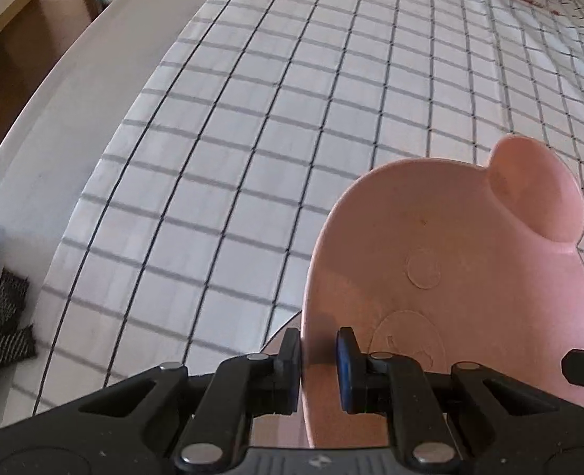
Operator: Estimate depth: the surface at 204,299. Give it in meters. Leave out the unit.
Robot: 0.261
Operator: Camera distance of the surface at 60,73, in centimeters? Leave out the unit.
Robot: 33.6
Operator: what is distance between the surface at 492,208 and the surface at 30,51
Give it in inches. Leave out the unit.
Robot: 78.2
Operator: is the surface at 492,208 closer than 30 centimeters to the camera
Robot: Yes
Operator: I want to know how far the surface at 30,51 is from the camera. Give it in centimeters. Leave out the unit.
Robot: 139.2
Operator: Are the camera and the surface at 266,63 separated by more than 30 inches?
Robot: No
